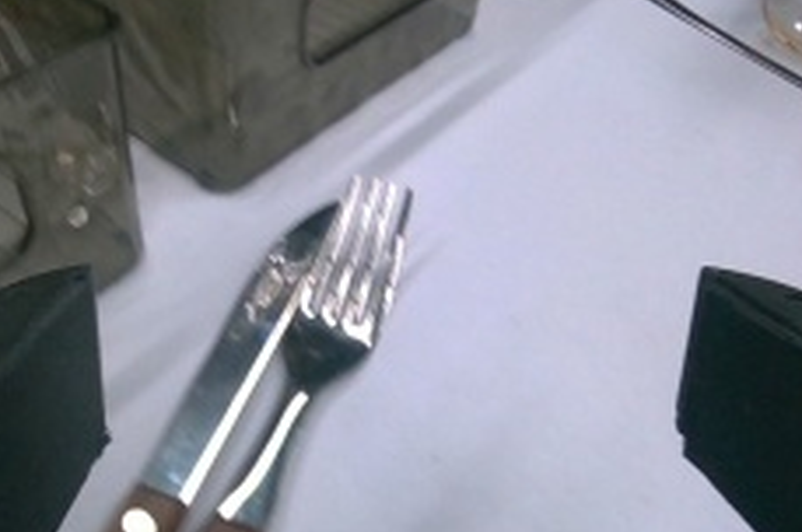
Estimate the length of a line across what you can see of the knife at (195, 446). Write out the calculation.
Physical size ≈ 1.3 cm
Opposite edges: (166, 431), (216, 457)
Size in pixels = √((216 - 166)² + (457 - 431)²) = 56 px
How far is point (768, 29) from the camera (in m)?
0.337
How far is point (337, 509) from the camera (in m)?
0.176
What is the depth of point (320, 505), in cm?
17.7
